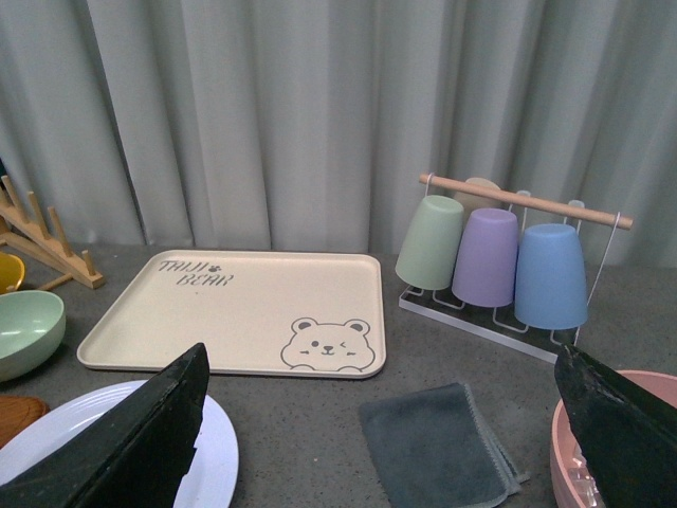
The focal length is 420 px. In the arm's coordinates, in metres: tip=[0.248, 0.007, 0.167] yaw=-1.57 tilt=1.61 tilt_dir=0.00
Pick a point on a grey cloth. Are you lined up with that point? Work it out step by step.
Grey cloth: pixel (434, 445)
Going straight down, the gripper lands: below the picture
Gap right in the picture ≈ 0.077 m
Gap up in the picture ≈ 0.193 m
Picture right, in the arm's axes = (cos(yaw), sin(yaw)) = (cos(-1.57), sin(-1.57)) = (0.001, -1.000)
Picture up, in the arm's axes = (-sin(yaw), cos(yaw)) = (1.000, 0.001)
Move = gap right × picture right + gap up × picture up = 0.077 × (0.001, -1.000) + 0.193 × (1.000, 0.001) = (0.193, -0.077) m
Goal = tip + move = (0.248, 0.007) + (0.193, -0.077) = (0.441, -0.070) m
Distance to move = √(0.193² + (-0.077)²) = 0.208 m
Lined up (within 0.02 m)? 0.208 ≥ 0.02, so no
